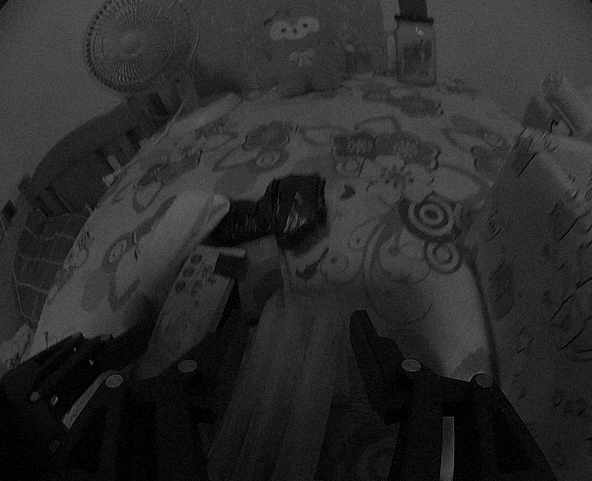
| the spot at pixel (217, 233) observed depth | 18.1cm |
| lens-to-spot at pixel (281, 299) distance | 13.6cm |
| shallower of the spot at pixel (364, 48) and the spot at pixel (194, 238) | the spot at pixel (194, 238) |
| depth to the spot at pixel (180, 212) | 17.9cm |
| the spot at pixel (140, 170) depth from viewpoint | 36.9cm |
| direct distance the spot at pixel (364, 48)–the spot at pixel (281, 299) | 46.8cm |
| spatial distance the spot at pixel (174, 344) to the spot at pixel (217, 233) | 8.6cm |
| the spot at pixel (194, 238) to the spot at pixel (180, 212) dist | 3.1cm |
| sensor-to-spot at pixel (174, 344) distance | 12.4cm |
